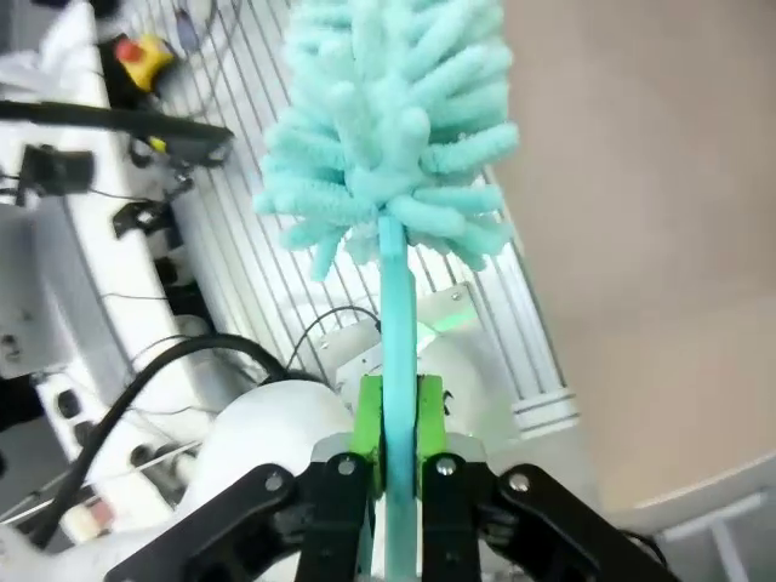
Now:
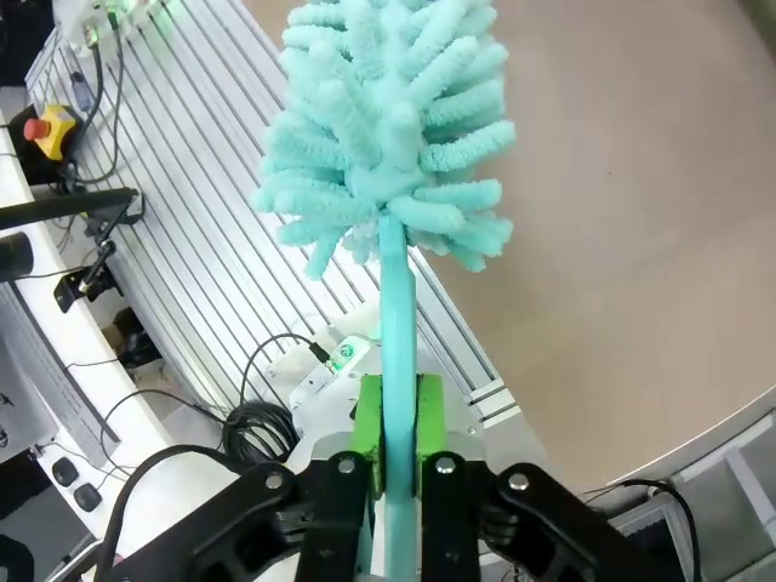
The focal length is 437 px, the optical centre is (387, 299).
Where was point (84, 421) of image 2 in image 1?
[107, 355]
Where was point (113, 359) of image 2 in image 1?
[160, 297]
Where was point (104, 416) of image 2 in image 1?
[133, 354]
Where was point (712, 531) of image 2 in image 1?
out of view
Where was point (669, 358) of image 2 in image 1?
[718, 393]
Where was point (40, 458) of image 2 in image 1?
[42, 386]
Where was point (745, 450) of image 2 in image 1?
[730, 523]
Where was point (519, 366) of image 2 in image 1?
[589, 376]
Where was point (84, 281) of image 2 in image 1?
[148, 213]
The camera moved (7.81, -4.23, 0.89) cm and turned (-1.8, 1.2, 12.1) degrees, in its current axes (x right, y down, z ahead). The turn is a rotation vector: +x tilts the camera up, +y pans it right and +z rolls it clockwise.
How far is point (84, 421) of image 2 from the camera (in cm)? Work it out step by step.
Same point in image 1: (107, 355)
Lens distortion: too large to triangulate
Depth ≈ 64.8 cm
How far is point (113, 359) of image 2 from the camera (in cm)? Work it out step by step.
Same point in image 1: (160, 297)
Lens distortion: too large to triangulate
Depth ≈ 59.6 cm
